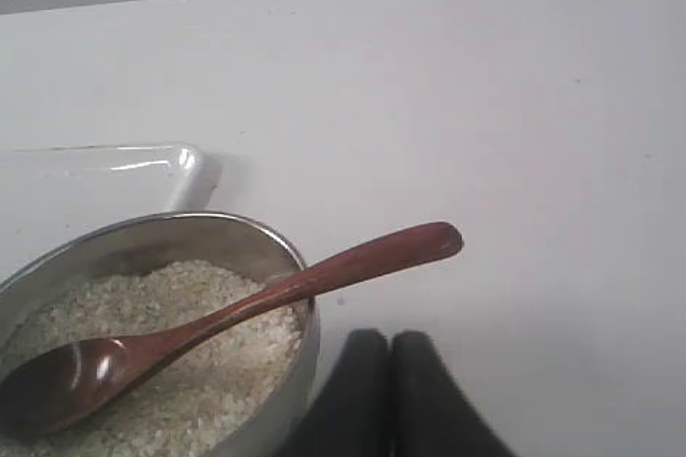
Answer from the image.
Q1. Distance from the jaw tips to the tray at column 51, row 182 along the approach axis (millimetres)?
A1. around 357 millimetres

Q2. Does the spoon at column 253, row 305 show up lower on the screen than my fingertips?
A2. no

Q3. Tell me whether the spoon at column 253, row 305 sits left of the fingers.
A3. yes

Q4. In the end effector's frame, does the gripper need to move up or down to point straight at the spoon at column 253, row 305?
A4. down

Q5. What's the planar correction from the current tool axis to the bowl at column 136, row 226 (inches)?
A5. left by 4.2 inches; down by 2.1 inches

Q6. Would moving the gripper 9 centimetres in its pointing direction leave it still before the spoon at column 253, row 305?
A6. yes

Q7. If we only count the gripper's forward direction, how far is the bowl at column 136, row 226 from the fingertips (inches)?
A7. around 7.7 inches

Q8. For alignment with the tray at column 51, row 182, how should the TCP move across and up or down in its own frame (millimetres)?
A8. left by 218 millimetres; down by 90 millimetres

